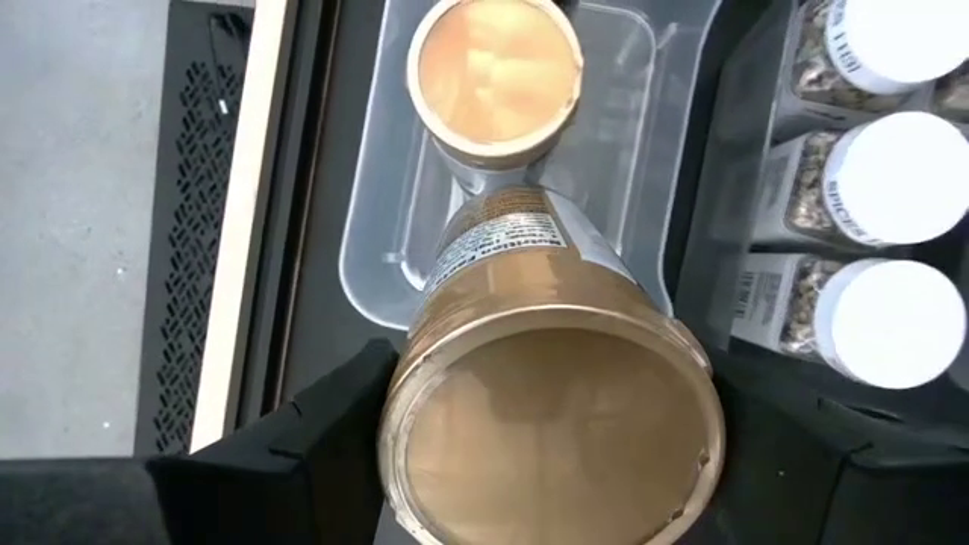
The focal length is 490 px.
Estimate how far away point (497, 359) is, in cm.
7.5
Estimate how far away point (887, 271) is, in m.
0.16
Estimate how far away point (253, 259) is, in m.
0.26
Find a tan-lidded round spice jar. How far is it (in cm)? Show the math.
Position in the image: (553, 424)
Endpoints: (398, 366), (707, 366)
Apparent size = 707 - 398 = 309 px
True size ≈ 4.8 cm
Distance = focal length * true size / apparent size = 490 * 4.8 / 309 = 7.6 cm
